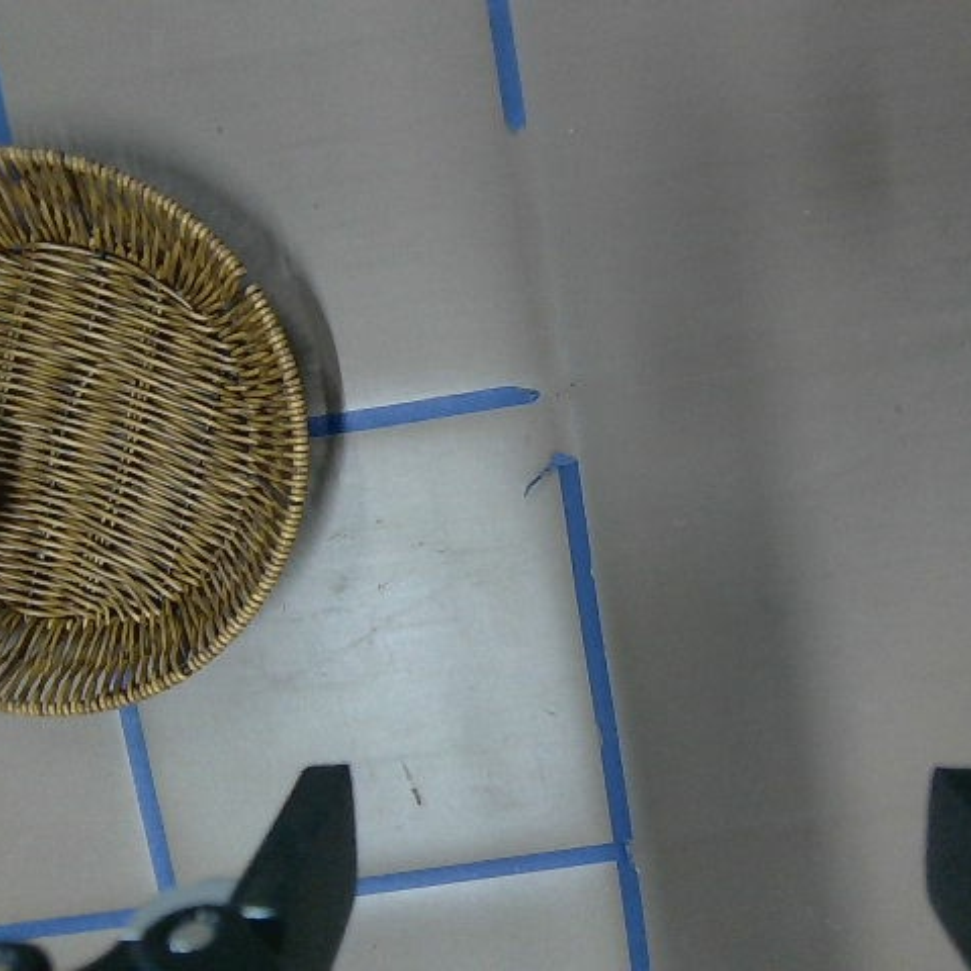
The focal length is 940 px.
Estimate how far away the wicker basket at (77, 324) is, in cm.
41.9
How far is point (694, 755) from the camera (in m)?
0.467
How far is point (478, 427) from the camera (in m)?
0.449
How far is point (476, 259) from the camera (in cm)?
44.0
